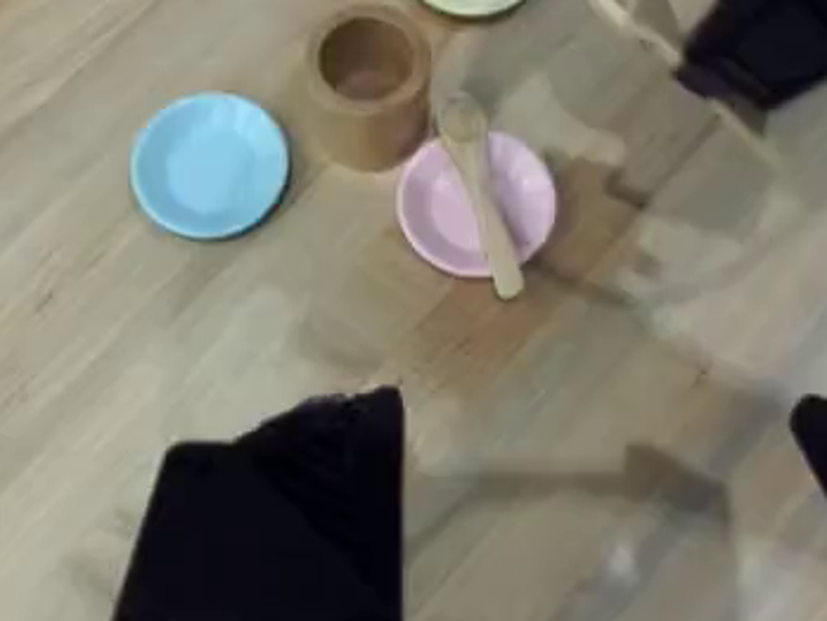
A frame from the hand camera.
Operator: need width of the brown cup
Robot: 5.5cm
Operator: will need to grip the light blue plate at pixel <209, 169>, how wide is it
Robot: 7.9cm
